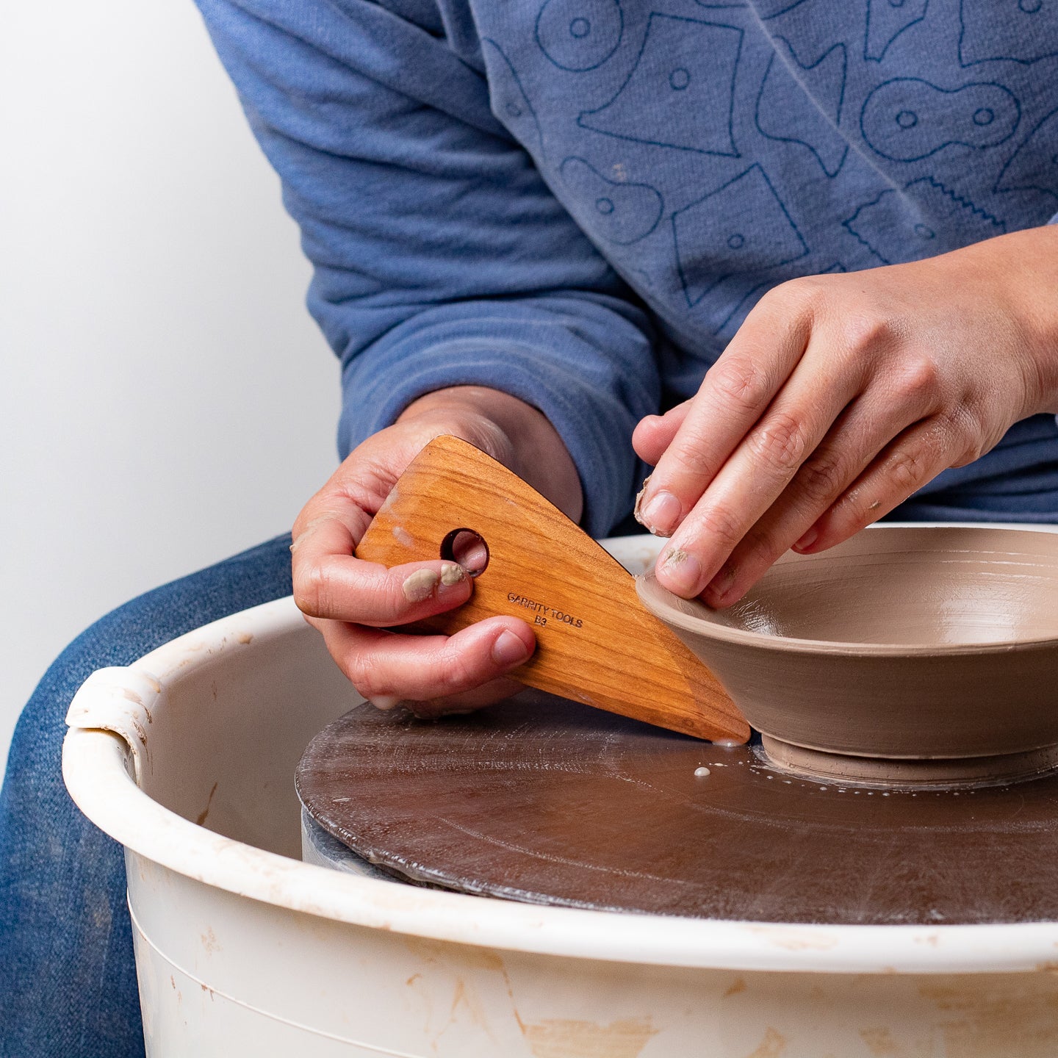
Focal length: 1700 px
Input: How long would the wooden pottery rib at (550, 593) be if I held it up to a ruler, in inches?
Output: Roughly 5.5 inches.
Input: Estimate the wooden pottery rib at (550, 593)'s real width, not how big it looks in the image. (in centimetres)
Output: Somewhere near 5.1 centimetres.
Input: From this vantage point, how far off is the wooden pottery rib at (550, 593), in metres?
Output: Looks like 0.558 metres.
